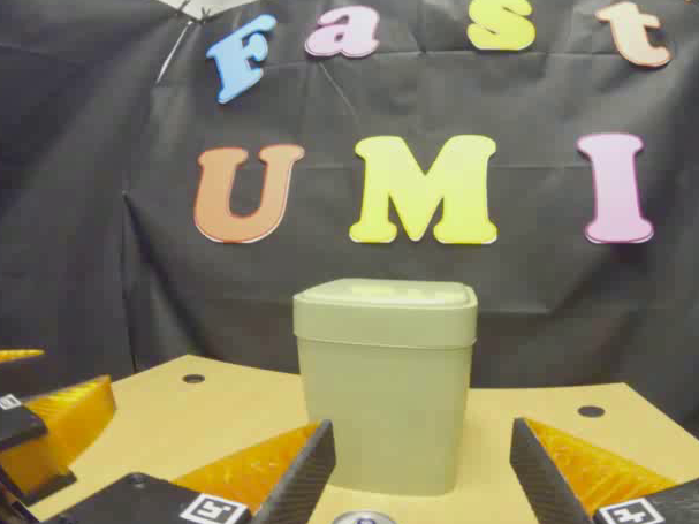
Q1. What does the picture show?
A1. A pale green lidded bin stands on a light wooden table between gripper fingers, in front of a dark sheet with colorful letters.

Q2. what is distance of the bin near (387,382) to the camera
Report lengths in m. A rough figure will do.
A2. Approx. 0.38m.

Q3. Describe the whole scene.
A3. A pale green bin with a closed lid sits on a light wood tabletop that has dark round holes near its far corners. Behind it hangs a wrinkled black sheet with colorful letters spelling "Fast UMI". Orange and black gripper fingers with black-and-white markers reach in from the bottom, and part of another similar gripper is visible at the left.

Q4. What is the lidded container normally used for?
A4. Holding trash or storing things

